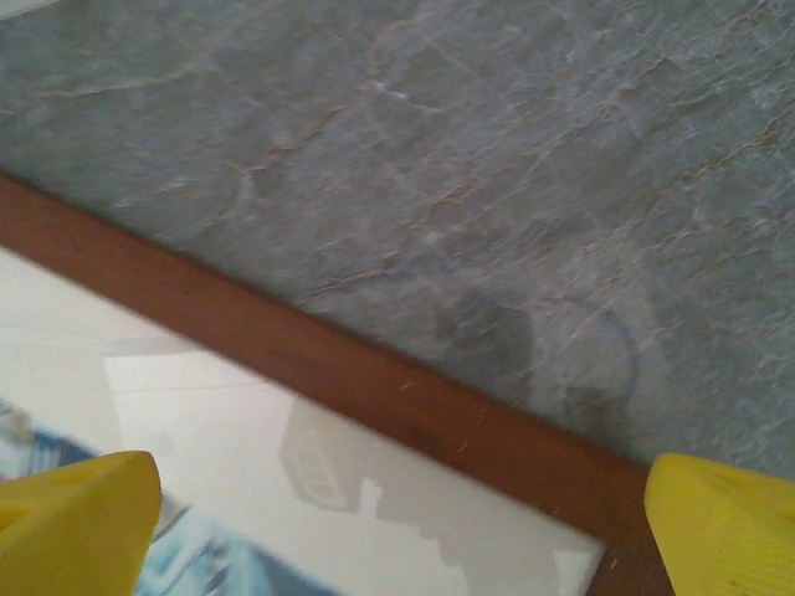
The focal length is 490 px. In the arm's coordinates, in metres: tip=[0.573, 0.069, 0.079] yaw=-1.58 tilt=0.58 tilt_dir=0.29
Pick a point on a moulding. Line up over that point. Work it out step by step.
Moulding: pixel (311, 358)
Spot straight below the gripper: (435, 431)
Error right in the image ≈ -0.038 m
Error up in the image ≈ 0.021 m
Image right, in the arm's axes = (cos(yaw), sin(yaw)) = (cos(-1.58), sin(-1.58)) = (-0.009, -1.000)
Image up, in the arm's axes = (-sin(yaw), cos(yaw)) = (1.000, -0.009)
Move = error right × image right + error up × image up = -0.038 × (-0.009, -1.000) + 0.021 × (1.000, -0.009) = (0.021, 0.038) m
New position = tip + move = (0.573, 0.069) + (0.021, 0.038) = (0.594, 0.107) m
Distance to move = √(0.021² + 0.038²) = 0.043 m
Lined up already (within 0.02 m)? 0.043 ≥ 0.02, so no
